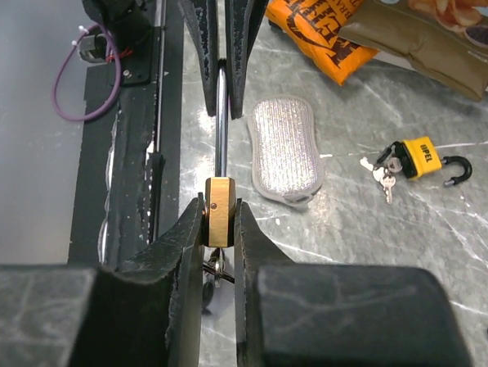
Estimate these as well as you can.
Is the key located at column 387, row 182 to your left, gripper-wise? no
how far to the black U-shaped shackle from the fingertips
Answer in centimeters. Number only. 38.1
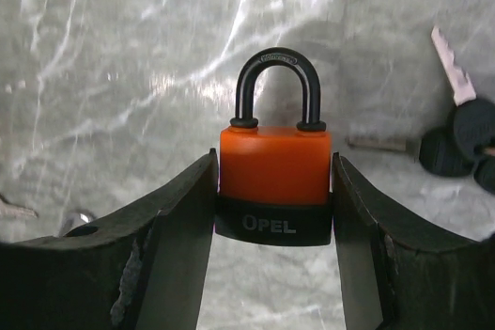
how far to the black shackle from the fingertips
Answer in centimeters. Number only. 4.3
